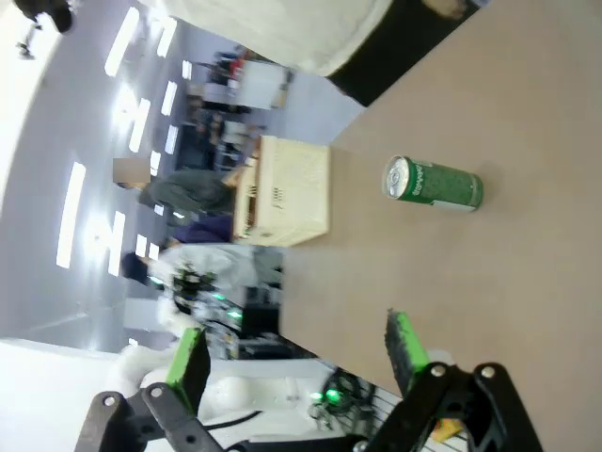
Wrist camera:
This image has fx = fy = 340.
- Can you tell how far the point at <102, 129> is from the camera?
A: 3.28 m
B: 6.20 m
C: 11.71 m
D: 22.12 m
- A
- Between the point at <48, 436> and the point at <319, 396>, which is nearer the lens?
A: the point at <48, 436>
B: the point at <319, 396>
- B
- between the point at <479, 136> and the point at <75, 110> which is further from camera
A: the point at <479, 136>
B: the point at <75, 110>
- B
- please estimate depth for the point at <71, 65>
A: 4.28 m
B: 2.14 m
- B
